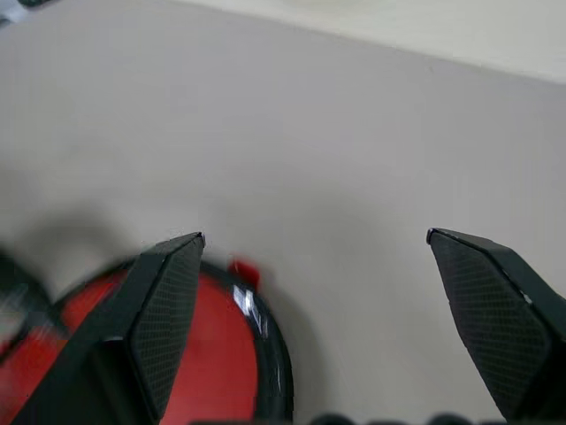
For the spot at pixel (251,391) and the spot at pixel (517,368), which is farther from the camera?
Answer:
spot at pixel (251,391)
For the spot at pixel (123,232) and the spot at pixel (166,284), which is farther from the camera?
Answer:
spot at pixel (123,232)
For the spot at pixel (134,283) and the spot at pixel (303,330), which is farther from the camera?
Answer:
spot at pixel (303,330)
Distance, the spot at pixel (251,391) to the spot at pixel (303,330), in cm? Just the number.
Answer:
4.8
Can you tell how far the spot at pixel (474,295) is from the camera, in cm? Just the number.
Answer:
8.1
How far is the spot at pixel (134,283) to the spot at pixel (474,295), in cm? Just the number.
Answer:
7.6
